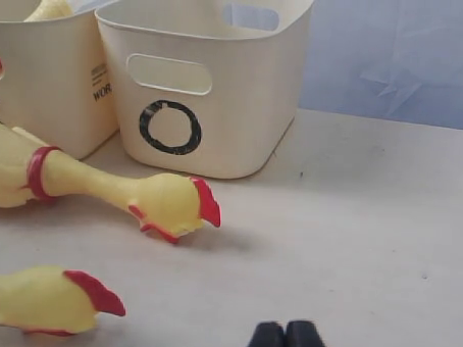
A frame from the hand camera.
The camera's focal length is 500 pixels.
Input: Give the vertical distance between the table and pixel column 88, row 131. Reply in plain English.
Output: Its height is 0.031 m.
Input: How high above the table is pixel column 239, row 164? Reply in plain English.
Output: Its height is 0.021 m.
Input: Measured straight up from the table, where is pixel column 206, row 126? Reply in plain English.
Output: Its height is 0.062 m.
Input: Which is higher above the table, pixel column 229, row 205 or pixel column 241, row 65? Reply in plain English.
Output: Pixel column 241, row 65 is higher.
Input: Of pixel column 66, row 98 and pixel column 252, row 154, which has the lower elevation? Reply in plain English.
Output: It's pixel column 252, row 154.
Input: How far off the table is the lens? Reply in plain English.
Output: It's 0.268 m up.
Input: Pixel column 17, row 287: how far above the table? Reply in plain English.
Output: It's 0.053 m up.
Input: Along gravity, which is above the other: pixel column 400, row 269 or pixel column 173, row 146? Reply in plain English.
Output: Pixel column 173, row 146 is higher.
